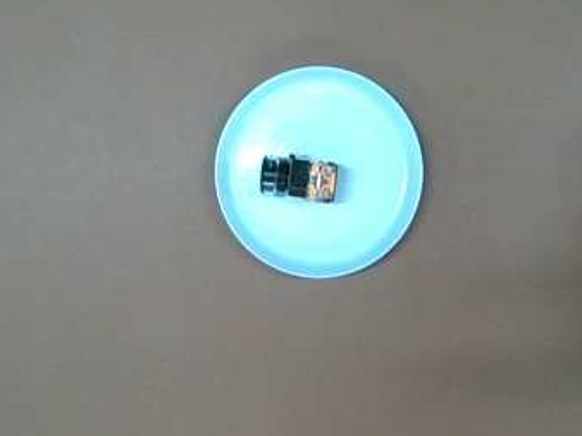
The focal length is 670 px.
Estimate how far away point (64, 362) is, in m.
0.65
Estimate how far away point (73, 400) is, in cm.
65.3
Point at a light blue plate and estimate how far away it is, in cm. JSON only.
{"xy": [321, 112], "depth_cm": 59.7}
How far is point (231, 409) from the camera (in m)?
0.65
